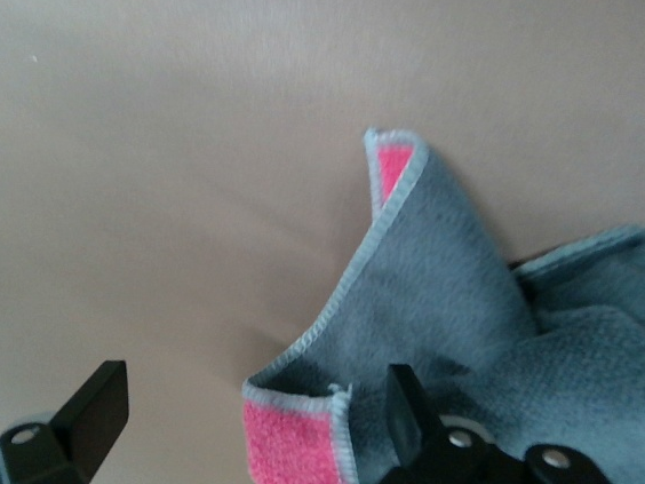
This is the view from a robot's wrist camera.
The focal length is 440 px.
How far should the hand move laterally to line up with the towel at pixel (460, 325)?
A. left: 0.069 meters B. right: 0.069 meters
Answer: B.
